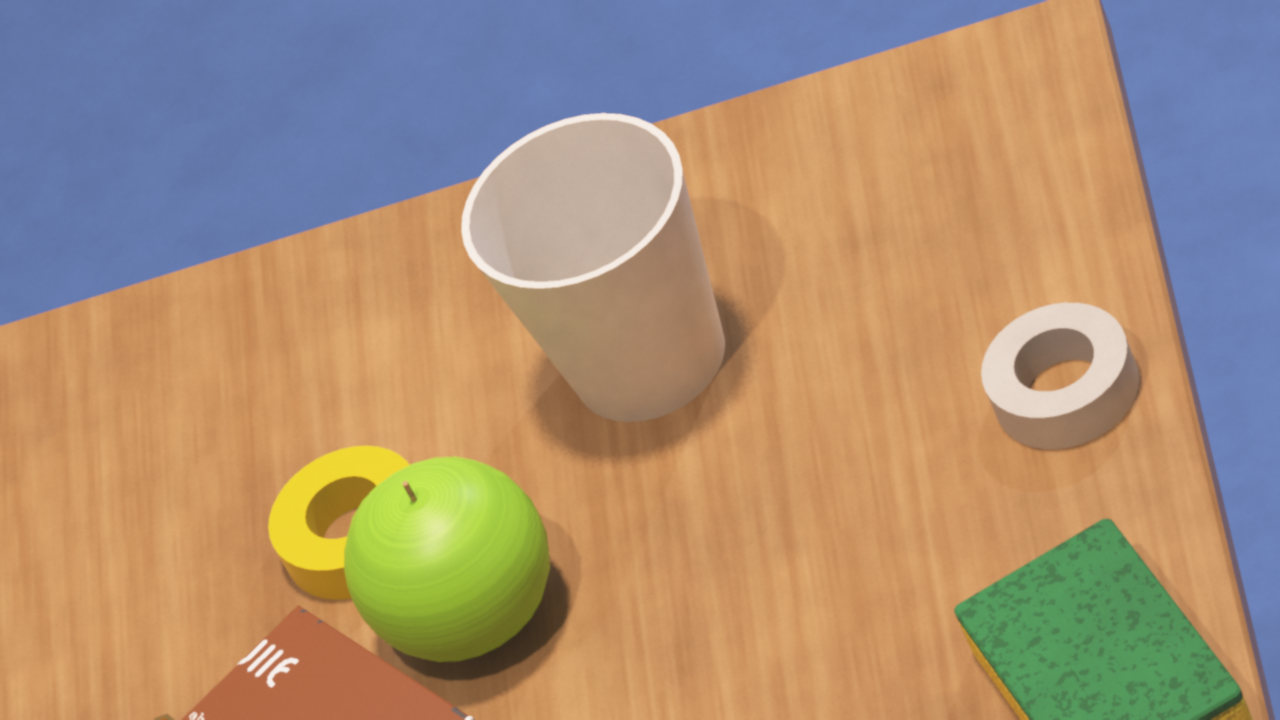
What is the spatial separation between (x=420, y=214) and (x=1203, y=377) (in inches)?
43.05

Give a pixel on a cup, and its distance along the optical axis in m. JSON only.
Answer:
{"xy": [587, 223], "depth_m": 2.139}

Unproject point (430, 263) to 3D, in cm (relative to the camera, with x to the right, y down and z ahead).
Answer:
(-8.7, -4.0, 222.7)

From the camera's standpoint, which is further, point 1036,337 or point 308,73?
point 308,73

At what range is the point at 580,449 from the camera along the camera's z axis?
2.13 m

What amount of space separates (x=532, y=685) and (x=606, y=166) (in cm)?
21.4

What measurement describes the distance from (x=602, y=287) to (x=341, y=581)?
16.4 cm

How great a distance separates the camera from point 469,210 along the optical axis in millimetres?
2095

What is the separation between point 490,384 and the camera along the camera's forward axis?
7.115 ft

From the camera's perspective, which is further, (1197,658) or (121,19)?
(121,19)

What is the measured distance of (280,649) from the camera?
5.530ft

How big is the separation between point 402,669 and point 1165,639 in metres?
0.32

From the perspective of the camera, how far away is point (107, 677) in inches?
83.84

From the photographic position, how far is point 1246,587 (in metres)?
3.13

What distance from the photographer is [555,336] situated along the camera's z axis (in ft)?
6.84

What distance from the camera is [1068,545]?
1.98 m

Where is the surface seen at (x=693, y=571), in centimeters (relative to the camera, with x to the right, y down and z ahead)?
(2.1, 8.2, 206.6)

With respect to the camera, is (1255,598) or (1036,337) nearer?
(1036,337)
